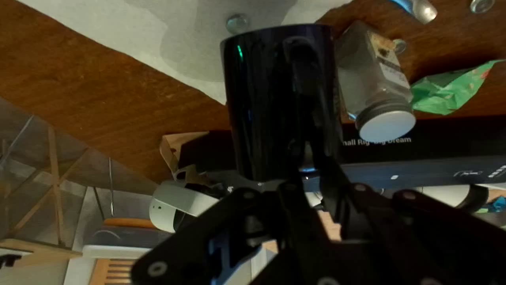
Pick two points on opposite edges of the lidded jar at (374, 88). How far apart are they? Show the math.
Real size ≈ 11.0 cm
Edge pixels: (352, 24), (392, 140)
Apparent size = √((392 − 352)² + (140 − 24)²) = 123 px
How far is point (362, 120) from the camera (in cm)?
22.3
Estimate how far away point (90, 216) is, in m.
2.167
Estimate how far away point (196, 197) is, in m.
0.387
